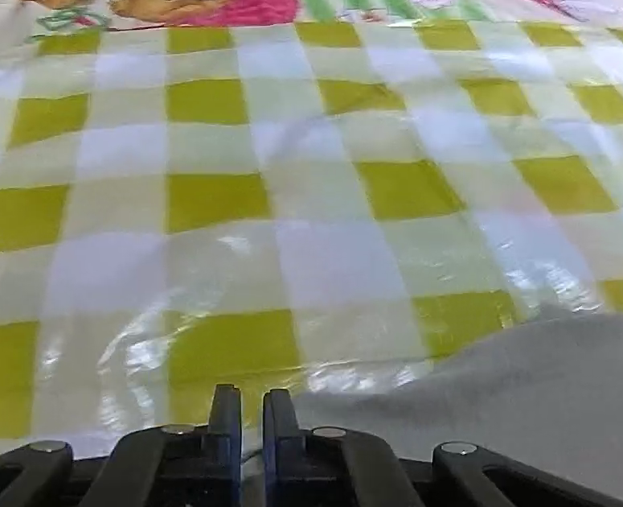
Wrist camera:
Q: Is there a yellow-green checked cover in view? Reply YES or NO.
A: YES
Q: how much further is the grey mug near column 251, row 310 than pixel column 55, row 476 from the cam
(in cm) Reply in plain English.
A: This photo doesn't show any grey mug.
